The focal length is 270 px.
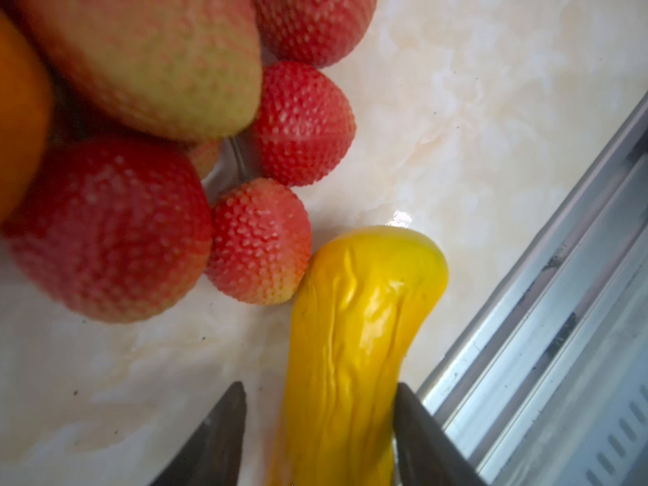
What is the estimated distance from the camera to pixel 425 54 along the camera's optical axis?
0.123 m

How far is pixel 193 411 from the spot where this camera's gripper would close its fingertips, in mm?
48

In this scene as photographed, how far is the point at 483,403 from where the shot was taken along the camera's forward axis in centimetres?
13.6

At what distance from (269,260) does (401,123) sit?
8.7 cm

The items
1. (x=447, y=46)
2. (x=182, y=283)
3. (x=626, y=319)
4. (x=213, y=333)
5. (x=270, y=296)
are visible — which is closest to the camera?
(x=182, y=283)

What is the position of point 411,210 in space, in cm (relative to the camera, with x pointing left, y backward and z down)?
(-3.9, -12.4, -1.4)

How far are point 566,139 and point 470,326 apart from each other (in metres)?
0.105

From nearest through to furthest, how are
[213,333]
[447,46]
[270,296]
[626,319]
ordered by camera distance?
[270,296] < [213,333] < [447,46] < [626,319]

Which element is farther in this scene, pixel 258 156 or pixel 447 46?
pixel 447 46

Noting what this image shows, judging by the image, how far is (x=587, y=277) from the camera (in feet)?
0.496

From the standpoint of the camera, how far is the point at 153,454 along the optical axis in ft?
0.327

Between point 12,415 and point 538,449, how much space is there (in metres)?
0.226

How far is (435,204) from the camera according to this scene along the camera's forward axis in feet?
0.416

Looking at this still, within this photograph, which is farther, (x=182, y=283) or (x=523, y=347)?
(x=523, y=347)

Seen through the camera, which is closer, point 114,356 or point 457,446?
point 114,356

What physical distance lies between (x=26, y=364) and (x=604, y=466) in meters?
0.272

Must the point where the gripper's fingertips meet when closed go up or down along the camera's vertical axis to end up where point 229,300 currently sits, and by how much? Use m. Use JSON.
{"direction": "up", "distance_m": 0.030}

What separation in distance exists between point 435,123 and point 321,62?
0.067 meters

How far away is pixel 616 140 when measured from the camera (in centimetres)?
15.4

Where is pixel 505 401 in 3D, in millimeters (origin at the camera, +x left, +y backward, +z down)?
(-91, -139, 75)

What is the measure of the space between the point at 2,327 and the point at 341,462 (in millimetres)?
117

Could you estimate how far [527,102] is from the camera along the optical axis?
0.139 metres

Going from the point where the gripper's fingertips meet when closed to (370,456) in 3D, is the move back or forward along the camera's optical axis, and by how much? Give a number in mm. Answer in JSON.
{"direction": "back", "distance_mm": 18}

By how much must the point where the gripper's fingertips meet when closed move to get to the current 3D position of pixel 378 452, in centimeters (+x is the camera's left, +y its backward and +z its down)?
(-1.8, 1.7, 0.4)

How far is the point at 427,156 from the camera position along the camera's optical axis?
0.125 meters

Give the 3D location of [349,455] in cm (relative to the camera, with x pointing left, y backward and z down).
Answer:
(-0.7, -7.4, 5.4)

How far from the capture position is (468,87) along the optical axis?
0.130m
